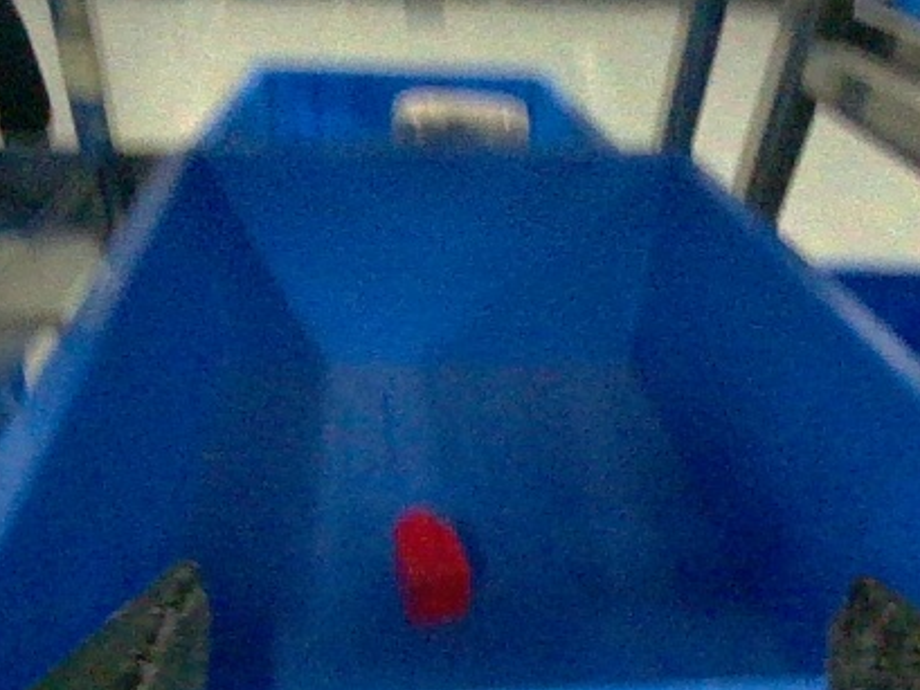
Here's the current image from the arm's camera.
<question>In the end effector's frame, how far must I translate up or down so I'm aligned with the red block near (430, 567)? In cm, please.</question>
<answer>down 23.0</answer>
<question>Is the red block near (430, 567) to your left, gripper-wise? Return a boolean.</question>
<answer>True</answer>
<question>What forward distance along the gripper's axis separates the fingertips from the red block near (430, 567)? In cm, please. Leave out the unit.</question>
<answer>27.0</answer>
